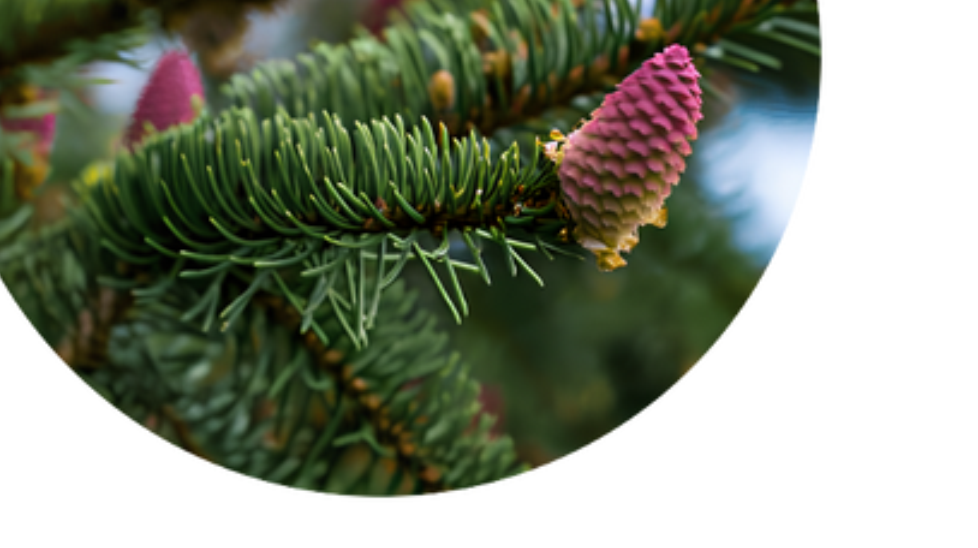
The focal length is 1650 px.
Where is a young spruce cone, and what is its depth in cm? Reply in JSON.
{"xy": [630, 155], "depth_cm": 31.0}
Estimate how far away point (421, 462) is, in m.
0.384
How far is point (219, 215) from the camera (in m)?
0.337
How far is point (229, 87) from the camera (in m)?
0.363
